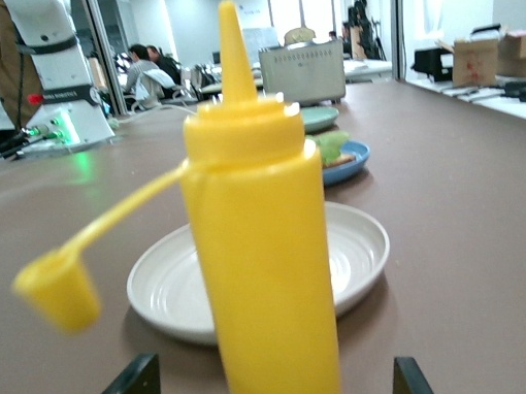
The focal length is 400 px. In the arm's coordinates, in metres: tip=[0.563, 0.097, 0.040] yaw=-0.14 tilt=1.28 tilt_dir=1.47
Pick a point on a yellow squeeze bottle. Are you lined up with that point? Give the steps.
Yellow squeeze bottle: at (263, 280)
Spot straight below the gripper: (280, 364)
Gap right in the picture ≈ 0.004 m
Gap up in the picture ≈ -0.017 m, after correcting for the viewing angle (in raw pixels, the point is above the landing spot)
Picture right, in the arm's axes = (cos(yaw), sin(yaw)) = (cos(-0.14), sin(-0.14)) = (0.990, -0.140)
Picture up, in the arm's axes = (-sin(yaw), cos(yaw)) = (0.140, 0.990)
Move = gap right · picture right + gap up · picture up = 0.004 · (0.990, -0.140) + (-0.017) · (0.140, 0.990) = (0.002, -0.017) m
New position = tip + move = (0.563, 0.097) + (0.002, -0.017) = (0.565, 0.080) m
Length of the move = √(0.002² + (-0.017)²) = 0.017 m
Lined up (within 0.02 m)? 0.017 < 0.02, so yes
